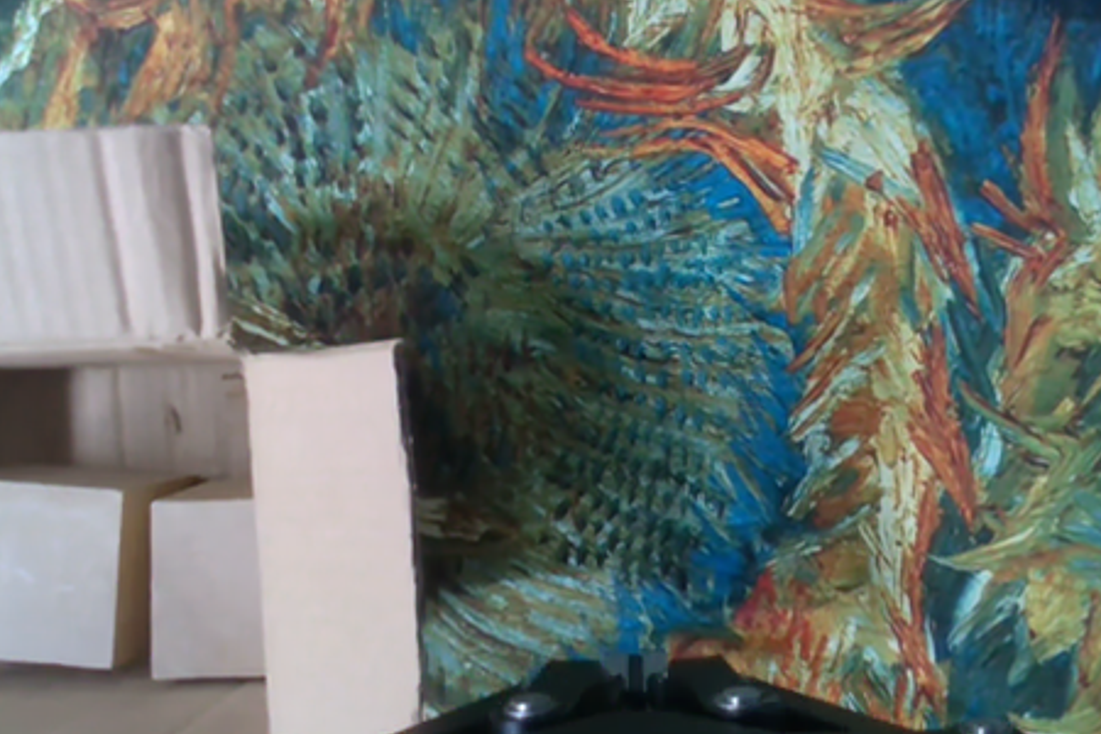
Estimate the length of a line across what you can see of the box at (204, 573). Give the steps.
Actual span ≈ 6.1 cm
Opposite edges: (202, 486), (208, 676)
Span in the image = √((208 − 202)² + (676 − 486)²) = 190 px
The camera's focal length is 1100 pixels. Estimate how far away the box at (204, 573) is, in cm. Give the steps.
Depth = focal length × actual span ÷ span in the image = 1100 × 6.1 ÷ 190 = 35.3 cm
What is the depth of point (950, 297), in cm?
42.6
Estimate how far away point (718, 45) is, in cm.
42.7
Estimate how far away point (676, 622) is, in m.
0.422
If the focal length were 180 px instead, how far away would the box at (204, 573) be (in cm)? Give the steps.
Depth = focal length × actual span ÷ span in the image = 180 × 6.1 ÷ 190 = 5.8 cm
